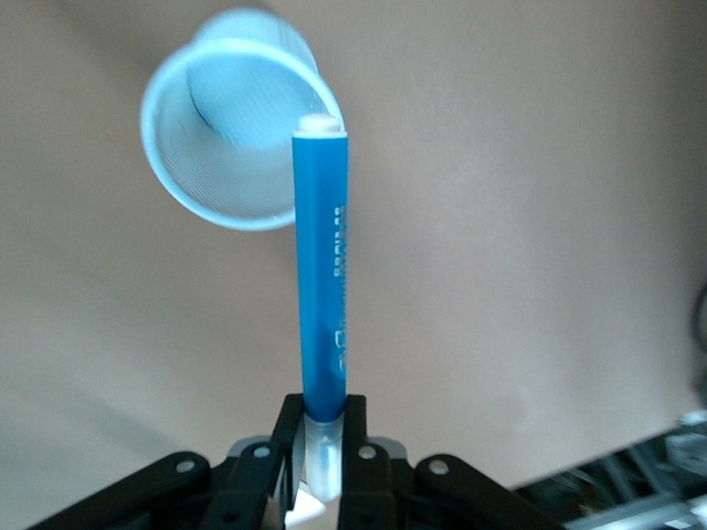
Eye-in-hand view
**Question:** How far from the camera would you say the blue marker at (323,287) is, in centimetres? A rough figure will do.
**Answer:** 13 cm.

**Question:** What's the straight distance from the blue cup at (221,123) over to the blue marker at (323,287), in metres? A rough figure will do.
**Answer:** 0.19 m.

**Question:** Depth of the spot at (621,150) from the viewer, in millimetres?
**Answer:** 345 mm.

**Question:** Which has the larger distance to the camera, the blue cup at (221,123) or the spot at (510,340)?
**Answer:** The spot at (510,340).

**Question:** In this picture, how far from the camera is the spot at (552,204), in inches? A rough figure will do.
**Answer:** 14 in.

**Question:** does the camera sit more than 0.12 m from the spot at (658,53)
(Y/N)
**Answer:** Y.

